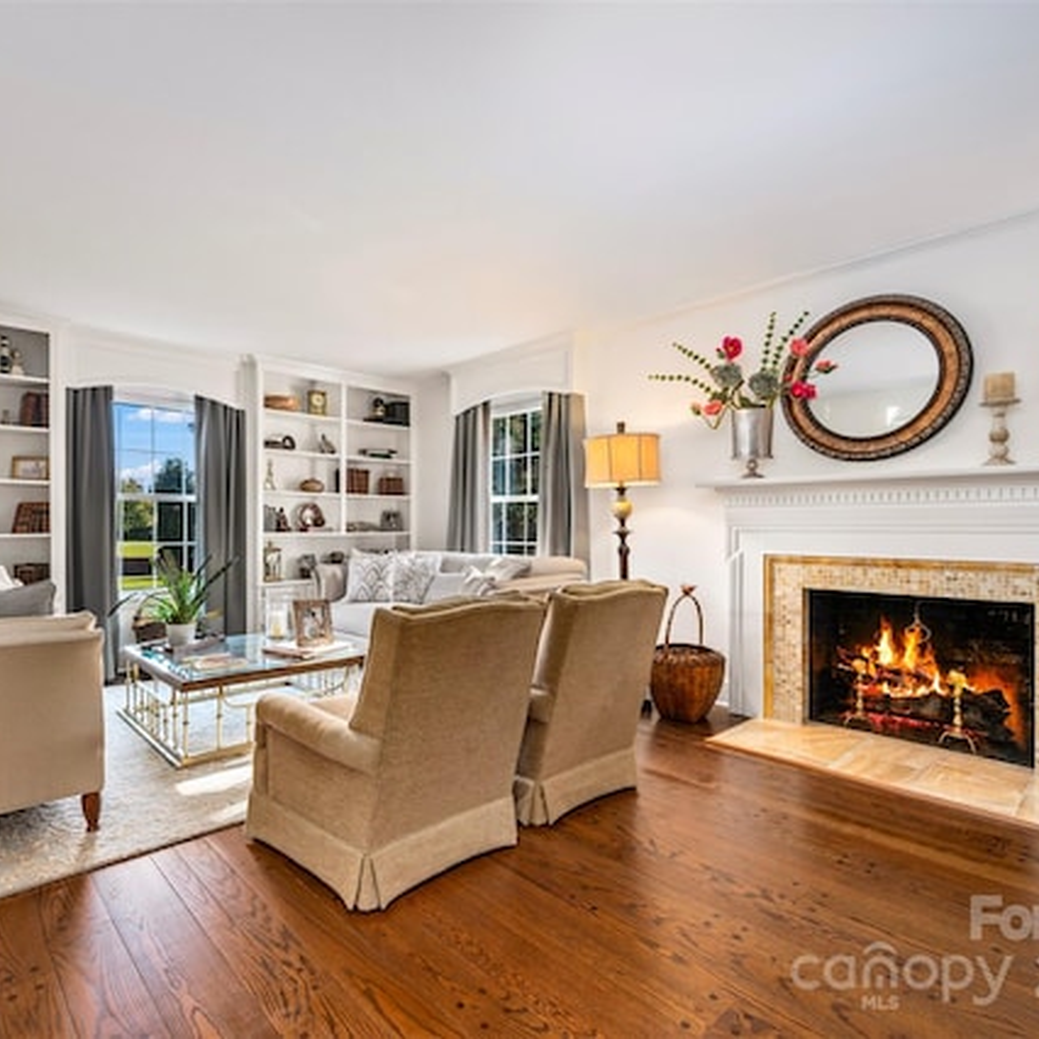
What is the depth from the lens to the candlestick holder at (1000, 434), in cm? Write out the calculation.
Opposite edges: (1000, 403), (999, 466)
True size across the line of sight ~ 29.4 cm
Size in the image = sqrt((1000 - 999)**2 + (466 - 403)**2) = 63 px
Focal length ~ 670 px
Distance from the camera = focal length * true size / size in the image = 670 * 29.4 / 63 = 312.7 cm
